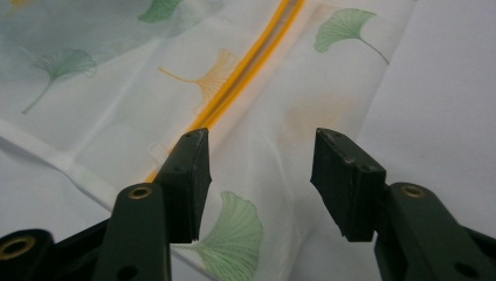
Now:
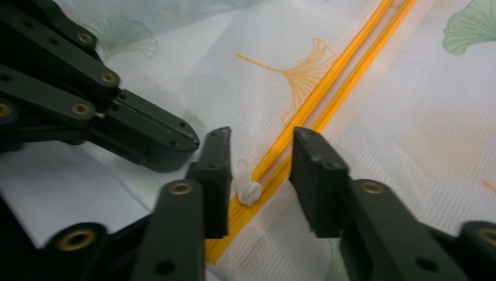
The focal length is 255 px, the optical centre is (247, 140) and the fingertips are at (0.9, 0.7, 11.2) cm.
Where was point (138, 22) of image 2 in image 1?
[80, 50]
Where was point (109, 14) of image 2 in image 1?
[57, 49]
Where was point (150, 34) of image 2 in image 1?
[89, 57]
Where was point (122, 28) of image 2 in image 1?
[66, 57]
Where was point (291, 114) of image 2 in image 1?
[202, 107]
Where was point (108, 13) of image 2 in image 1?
[56, 49]
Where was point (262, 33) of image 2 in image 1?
[179, 50]
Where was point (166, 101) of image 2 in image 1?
[103, 110]
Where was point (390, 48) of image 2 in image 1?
[277, 53]
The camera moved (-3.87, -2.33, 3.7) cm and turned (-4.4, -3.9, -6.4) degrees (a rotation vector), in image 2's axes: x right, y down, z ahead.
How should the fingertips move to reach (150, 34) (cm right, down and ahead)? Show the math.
Match in image 1: (89, 57)
Lens distortion: small
With the camera's turn undone = (89, 57) rotated by (4.4, 3.9, 6.4) degrees = (119, 22)
Parallax in x = 119 − 150 = -31 px
Pixels from centre = 119 − 247 = -128 px
Depth = (focal length × move right − pixels from centre × move ahead) ÷ parallax = (255 × (-3.87) − (-128) × 3.7) ÷ (-31) = (-986.85 − (-473.6)) ÷ (-31) = -513.25 ÷ (-31) = 16.6 cm
Right of the camera = (x − centre x) × depth ÷ focal length = (150 − 247) × 16.6 ÷ 255 = -6.3 cm
Down from the camera = (y − centre y) × depth ÷ focal length = (34 − 140) × 16.6 ÷ 255 = -6.9 cm
From the fingertips = (right, down, depth) − fingertips = (-6.3, -6.9, 16.6) − (0.9, 0.7, 11.2) = (-7.2, -7.6, 5.4) cm
Between the fingers? no
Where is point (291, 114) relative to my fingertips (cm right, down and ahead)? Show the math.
Match in image 1: (202, 107)
Lens distortion: small
With the camera's turn undone = (202, 107) rotated by (4.4, 3.9, 6.4) degrees = (224, 83)
Parallax in x = 224 − 291 = -67 px
Pixels from centre = 224 − 247 = -23 px
Depth = (focal length × move right − pixels from centre × move ahead) ÷ parallax = (255 × (-3.87) − (-23) × 3.7) ÷ (-67) = (-986.85 − (-85.1)) ÷ (-67) = -901.75 ÷ (-67) = 13.5 cm
Right of the camera = (x − centre x) × depth ÷ focal length = (291 − 247) × 13.5 ÷ 255 = 2.3 cm
Down from the camera = (y − centre y) × depth ÷ focal length = (114 − 140) × 13.5 ÷ 255 = -1.4 cm
From the fingertips = (right, down, depth) − fingertips = (2.3, -1.4, 13.5) − (0.9, 0.7, 11.2) = (1.4, -2.1, 2.3) cm
Between the fingers? no
